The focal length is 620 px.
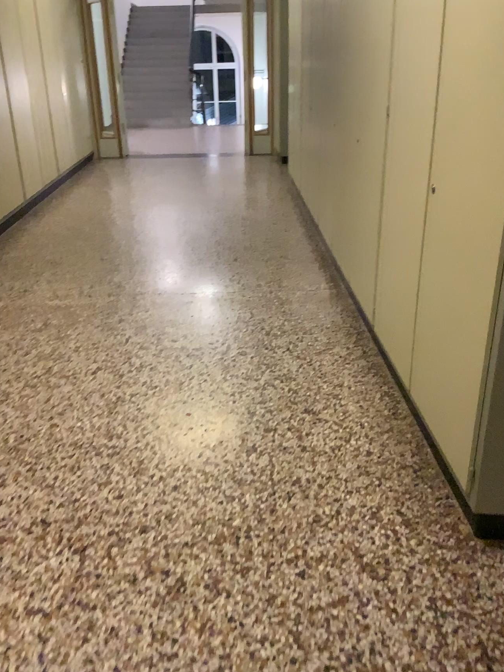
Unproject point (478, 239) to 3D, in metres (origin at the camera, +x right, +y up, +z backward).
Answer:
(0.62, 0.26, -1.70)

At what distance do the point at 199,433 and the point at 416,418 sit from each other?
2.86ft

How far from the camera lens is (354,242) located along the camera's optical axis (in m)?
3.38

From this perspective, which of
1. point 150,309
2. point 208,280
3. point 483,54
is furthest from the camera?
point 208,280

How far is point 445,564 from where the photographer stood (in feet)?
6.05

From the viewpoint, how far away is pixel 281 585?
1.79 m

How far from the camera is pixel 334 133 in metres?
3.89

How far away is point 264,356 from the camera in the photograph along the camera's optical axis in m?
3.12

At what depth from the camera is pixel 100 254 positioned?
15.4 feet

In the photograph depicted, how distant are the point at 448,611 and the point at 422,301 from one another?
102 centimetres

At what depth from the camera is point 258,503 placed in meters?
2.12

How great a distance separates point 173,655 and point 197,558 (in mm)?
327

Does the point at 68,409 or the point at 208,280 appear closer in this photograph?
the point at 68,409

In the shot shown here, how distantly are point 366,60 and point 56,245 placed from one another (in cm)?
297

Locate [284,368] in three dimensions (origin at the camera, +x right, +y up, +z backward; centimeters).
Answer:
(16, -16, -300)

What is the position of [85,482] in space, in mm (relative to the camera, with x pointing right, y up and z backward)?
(-594, -523, -2236)

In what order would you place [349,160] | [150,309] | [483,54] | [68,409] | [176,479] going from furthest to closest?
[150,309]
[349,160]
[68,409]
[176,479]
[483,54]

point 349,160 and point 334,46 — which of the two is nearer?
point 349,160

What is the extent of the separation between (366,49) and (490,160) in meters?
1.61

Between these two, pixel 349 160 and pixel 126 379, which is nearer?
pixel 126 379

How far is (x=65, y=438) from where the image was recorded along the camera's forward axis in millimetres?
2494

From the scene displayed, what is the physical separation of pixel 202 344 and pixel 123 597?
65.1 inches

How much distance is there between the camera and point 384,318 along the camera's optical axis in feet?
9.39
